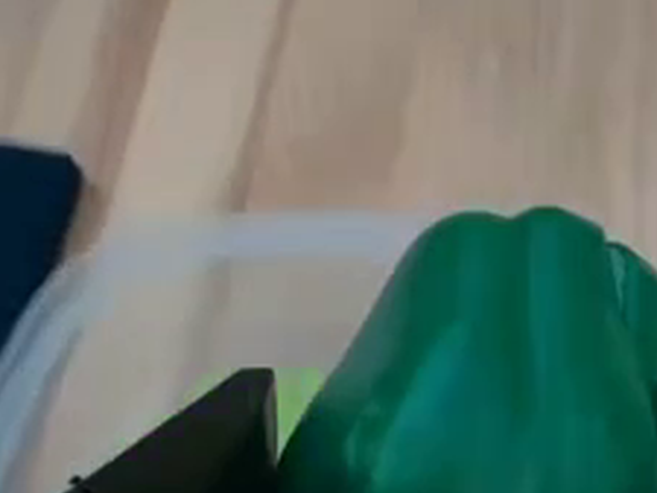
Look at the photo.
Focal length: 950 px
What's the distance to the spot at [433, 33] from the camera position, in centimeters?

Close to 31.2 centimeters.

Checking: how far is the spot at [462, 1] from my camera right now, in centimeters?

Depth: 31.5 centimeters.

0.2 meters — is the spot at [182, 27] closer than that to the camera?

No

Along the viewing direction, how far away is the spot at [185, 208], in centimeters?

Estimated at 30.5 centimeters.

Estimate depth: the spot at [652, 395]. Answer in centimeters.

It's 9.6 centimeters away.

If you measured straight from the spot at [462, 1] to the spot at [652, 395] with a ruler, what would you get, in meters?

About 0.239 meters apart.

